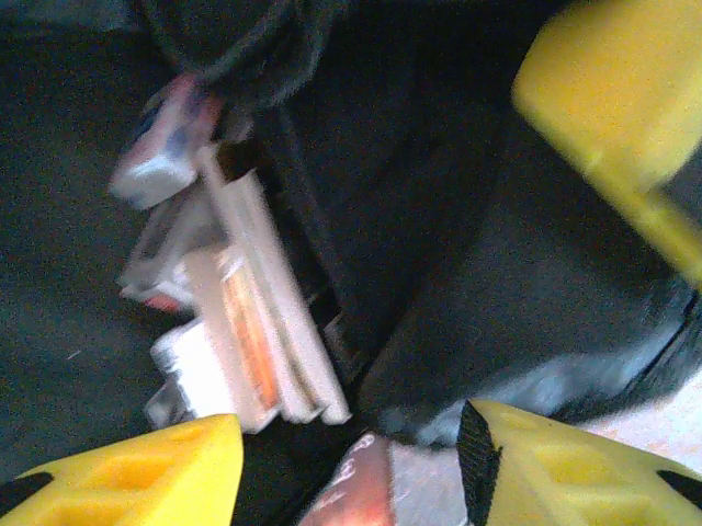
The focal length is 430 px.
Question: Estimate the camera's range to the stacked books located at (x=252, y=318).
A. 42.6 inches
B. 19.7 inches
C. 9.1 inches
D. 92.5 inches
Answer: C.

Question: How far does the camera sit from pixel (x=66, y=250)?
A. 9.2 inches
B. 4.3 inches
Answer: A.

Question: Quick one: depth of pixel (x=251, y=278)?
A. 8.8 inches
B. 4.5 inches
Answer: A.

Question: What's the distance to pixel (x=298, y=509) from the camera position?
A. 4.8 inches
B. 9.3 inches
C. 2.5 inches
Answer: B.

